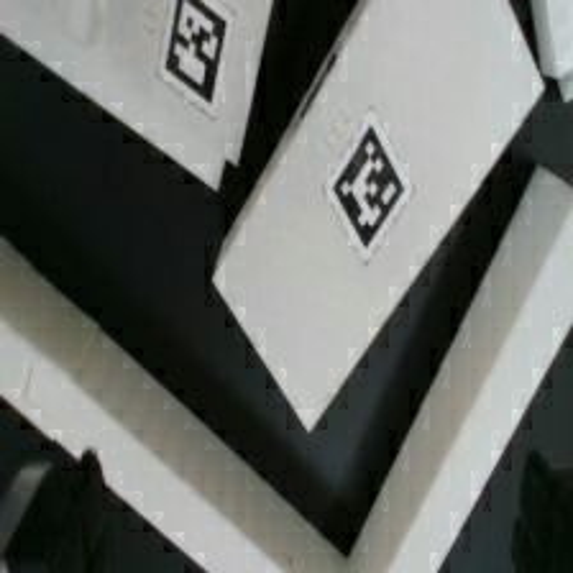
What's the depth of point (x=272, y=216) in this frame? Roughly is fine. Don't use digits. one hundred sixty-one millimetres
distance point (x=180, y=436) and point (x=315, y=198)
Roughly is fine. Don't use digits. ninety-seven millimetres
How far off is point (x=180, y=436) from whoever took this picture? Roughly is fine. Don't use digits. one hundred ninety-nine millimetres
